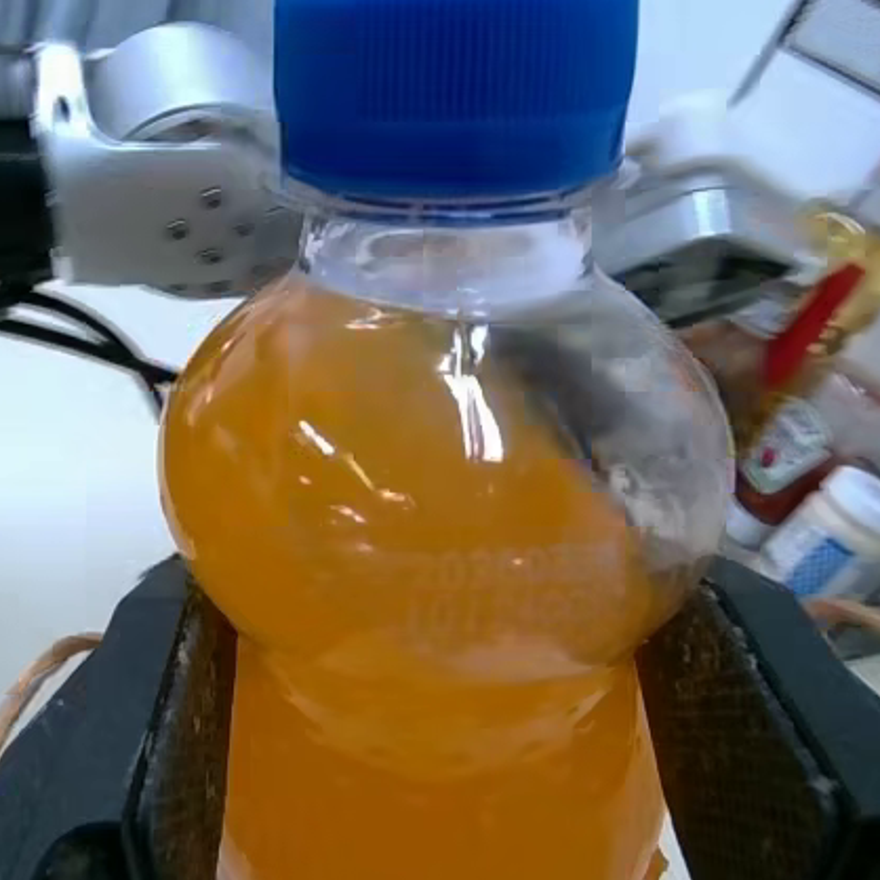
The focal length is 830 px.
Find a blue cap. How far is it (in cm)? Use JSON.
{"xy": [451, 93], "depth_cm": 6.0}
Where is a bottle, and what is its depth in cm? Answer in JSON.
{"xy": [447, 455], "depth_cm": 7.0}
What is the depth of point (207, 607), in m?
0.083
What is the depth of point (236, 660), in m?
0.089
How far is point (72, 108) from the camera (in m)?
0.213
